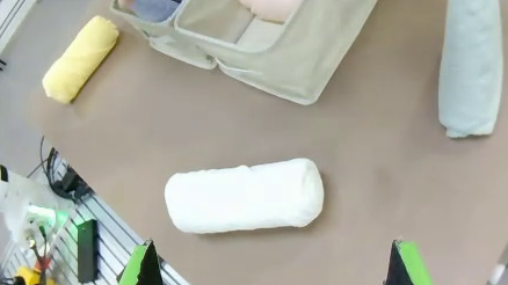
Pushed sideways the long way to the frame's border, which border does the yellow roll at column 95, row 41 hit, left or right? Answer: right
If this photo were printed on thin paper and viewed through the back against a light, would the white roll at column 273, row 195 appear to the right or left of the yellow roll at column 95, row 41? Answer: left
